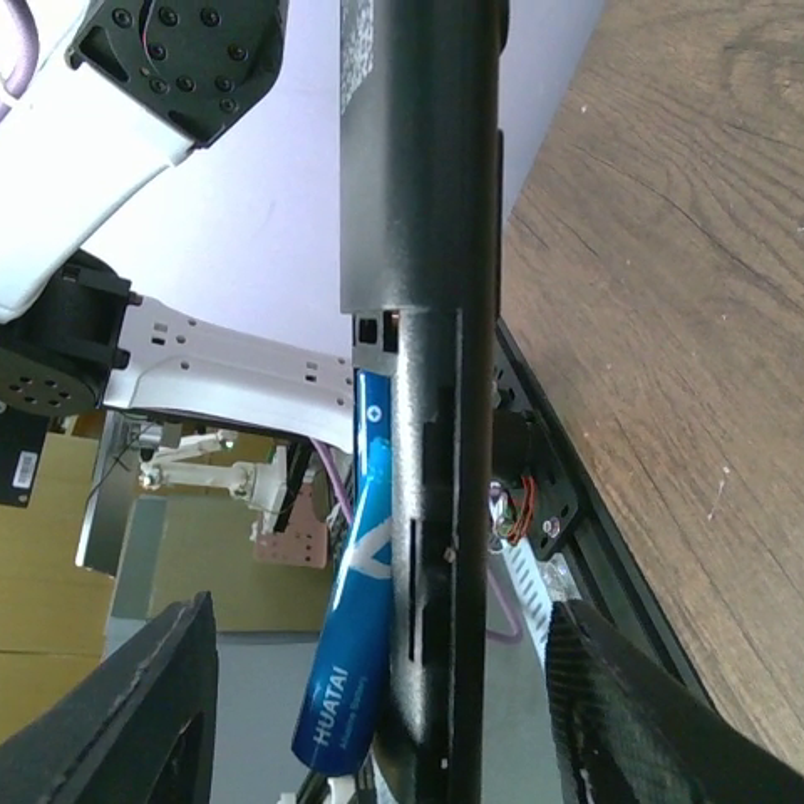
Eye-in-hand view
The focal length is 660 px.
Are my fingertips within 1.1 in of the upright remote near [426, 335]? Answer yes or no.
No.
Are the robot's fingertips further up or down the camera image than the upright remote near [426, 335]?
Down.
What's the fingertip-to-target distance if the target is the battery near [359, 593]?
21 mm.
